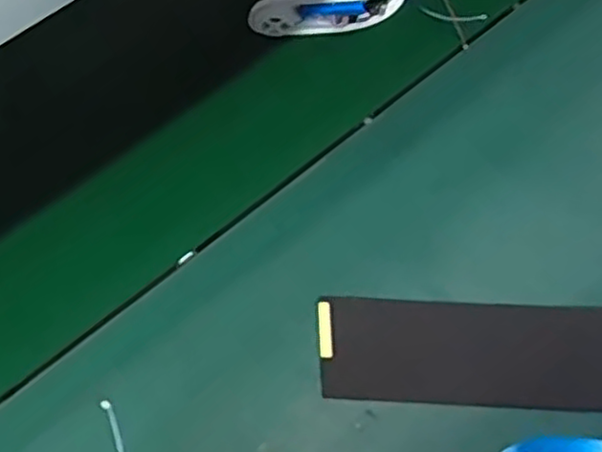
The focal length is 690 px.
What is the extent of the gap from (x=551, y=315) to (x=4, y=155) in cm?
63.8

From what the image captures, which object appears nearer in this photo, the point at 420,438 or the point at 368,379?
the point at 420,438

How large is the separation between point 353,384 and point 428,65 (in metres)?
0.38

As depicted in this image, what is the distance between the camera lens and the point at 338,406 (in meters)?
0.62

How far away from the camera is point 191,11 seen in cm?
75.3

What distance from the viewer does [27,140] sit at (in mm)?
814

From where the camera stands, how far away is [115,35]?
0.78 metres

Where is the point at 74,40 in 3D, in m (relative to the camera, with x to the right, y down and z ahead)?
(-0.271, -0.222, 0.777)

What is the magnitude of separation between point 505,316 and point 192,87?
0.42 m

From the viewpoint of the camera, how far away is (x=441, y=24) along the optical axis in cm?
82.4

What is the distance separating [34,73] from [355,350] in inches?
20.03

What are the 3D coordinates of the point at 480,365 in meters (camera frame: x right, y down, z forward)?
(0.186, 0.147, 0.792)

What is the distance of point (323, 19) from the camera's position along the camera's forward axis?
79.3 cm

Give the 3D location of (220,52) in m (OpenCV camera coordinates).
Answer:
(-0.093, -0.201, 0.776)

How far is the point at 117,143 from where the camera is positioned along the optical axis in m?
0.83

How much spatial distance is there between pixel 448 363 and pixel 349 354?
110mm

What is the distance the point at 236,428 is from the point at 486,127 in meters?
0.45

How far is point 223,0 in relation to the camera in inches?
30.63

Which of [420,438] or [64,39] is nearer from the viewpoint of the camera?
[420,438]

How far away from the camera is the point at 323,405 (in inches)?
24.48
